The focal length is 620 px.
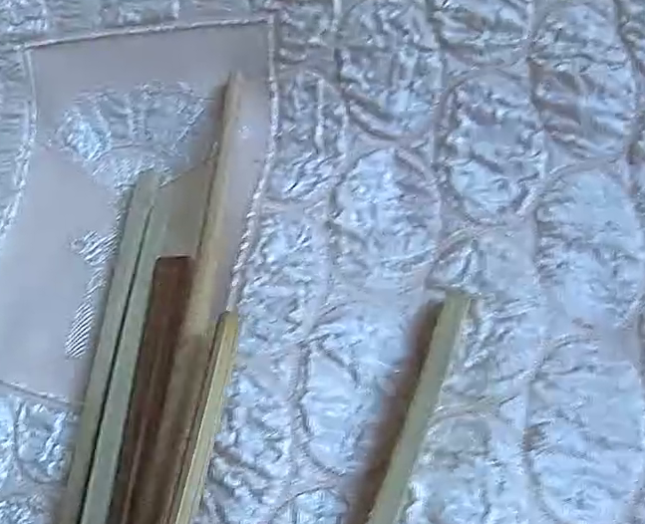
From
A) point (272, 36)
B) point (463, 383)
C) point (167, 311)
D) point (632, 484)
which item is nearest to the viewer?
point (632, 484)

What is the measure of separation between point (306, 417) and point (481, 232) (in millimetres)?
66

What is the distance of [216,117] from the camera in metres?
0.191

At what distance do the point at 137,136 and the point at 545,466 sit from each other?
158 mm

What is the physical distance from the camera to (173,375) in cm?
14.8

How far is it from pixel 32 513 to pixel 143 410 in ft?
0.143

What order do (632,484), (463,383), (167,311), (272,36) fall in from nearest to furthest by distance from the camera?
(632,484) < (463,383) < (167,311) < (272,36)

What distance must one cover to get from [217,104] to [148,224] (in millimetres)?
45

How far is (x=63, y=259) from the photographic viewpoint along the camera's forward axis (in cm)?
18.6

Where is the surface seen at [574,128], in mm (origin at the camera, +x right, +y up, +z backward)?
(70, 39, -157)

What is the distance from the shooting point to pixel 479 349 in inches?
5.60

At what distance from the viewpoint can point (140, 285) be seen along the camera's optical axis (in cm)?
17.0

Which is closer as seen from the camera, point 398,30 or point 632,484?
point 632,484

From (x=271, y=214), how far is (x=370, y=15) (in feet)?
0.223

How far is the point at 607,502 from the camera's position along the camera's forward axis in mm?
117

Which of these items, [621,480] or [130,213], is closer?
[621,480]

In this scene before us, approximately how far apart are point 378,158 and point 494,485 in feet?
0.300

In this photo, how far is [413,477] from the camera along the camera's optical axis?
5.06 inches

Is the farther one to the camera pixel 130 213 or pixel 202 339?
pixel 130 213

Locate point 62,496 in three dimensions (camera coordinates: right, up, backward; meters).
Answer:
(-0.067, -0.061, -0.142)

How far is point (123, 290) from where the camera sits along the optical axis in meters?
0.171

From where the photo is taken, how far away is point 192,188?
18.5 cm

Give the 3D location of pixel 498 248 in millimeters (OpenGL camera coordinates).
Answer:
(46, 5, -155)
